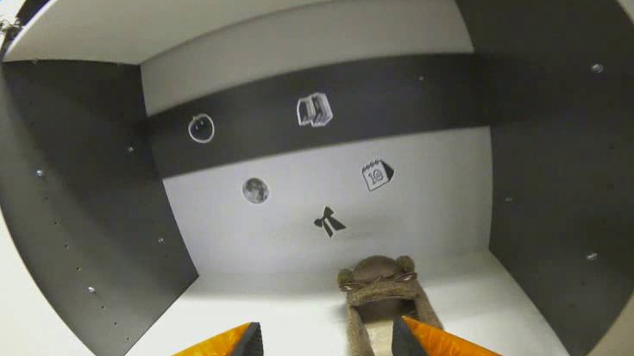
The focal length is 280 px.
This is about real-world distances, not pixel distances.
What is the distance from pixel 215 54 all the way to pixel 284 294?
0.408 metres

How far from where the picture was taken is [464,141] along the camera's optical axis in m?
0.334

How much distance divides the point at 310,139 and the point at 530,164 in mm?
272

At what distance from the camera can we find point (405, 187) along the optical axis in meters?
0.361

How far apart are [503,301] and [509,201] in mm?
140

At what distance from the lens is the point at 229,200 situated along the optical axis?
0.402 metres

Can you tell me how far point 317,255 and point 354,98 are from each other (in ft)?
0.854

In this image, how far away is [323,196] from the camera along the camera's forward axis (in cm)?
38.0

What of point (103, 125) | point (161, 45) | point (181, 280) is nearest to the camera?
point (103, 125)

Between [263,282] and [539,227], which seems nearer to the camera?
[539,227]

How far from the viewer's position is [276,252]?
410 millimetres

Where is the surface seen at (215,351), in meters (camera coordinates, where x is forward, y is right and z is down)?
(0.098, -0.048, 0.089)

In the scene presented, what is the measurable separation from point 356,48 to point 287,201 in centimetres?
25.9

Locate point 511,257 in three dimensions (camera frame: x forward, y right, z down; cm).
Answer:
(28.1, 25.3, 11.0)

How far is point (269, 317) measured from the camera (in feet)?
0.993

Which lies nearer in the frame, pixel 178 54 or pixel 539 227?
pixel 539 227

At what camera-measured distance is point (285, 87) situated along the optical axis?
1.167 ft

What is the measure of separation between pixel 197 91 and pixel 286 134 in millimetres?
161

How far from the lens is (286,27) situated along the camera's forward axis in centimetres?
33.4

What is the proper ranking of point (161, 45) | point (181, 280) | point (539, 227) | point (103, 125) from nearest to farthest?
point (539, 227)
point (103, 125)
point (161, 45)
point (181, 280)

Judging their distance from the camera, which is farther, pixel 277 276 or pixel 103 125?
pixel 277 276

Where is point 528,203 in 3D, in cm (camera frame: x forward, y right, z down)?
(24.0, 23.3, 2.5)

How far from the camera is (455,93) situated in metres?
0.323
